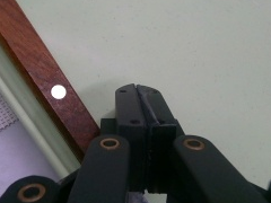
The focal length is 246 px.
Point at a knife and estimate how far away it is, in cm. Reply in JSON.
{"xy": [35, 69], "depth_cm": 9.7}
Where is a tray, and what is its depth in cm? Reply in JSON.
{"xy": [220, 39], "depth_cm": 15.1}
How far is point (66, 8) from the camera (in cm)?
12.4
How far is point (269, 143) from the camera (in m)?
0.135
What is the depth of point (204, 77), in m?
0.137
